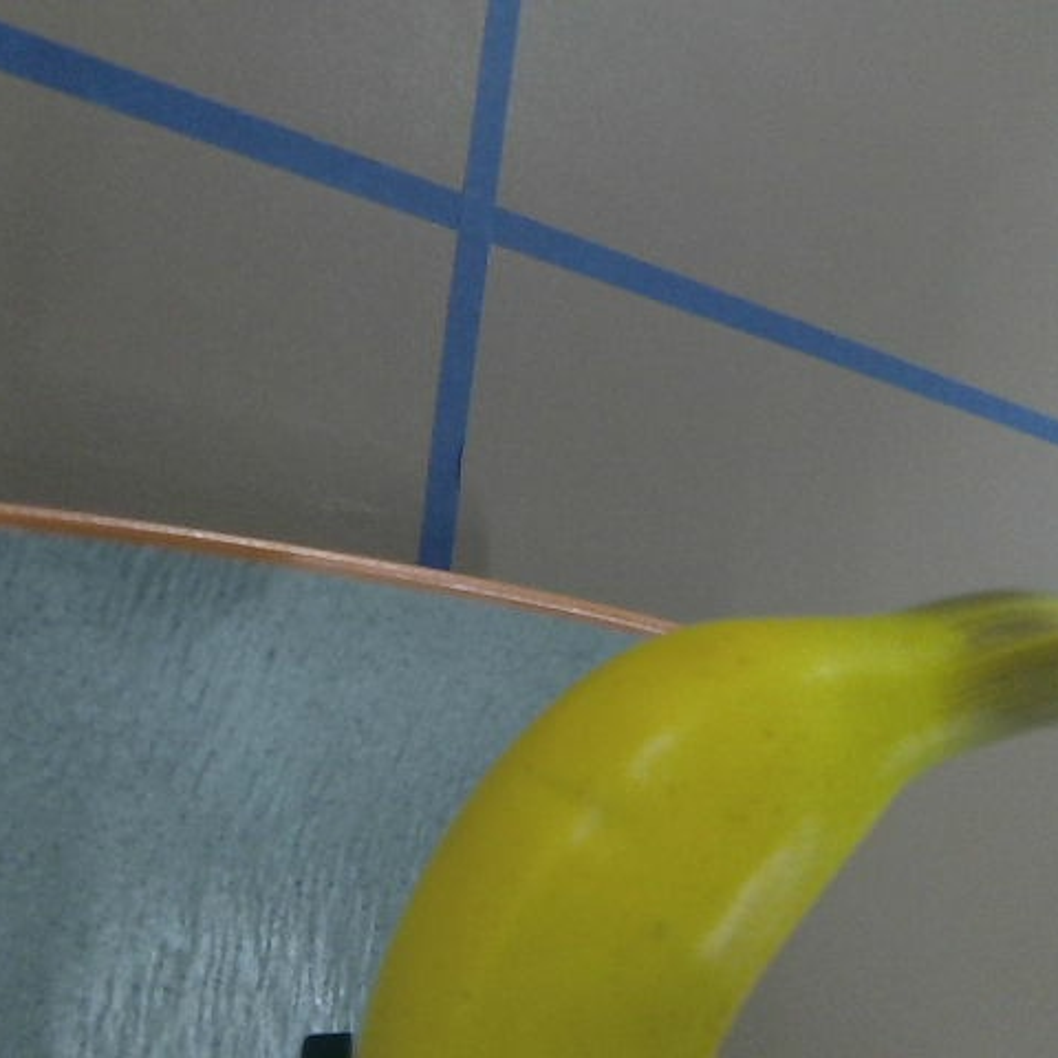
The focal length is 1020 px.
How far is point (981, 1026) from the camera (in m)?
0.386
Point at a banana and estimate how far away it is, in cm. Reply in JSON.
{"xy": [622, 876], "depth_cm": 15.3}
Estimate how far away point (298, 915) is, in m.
0.215
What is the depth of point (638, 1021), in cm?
14.9
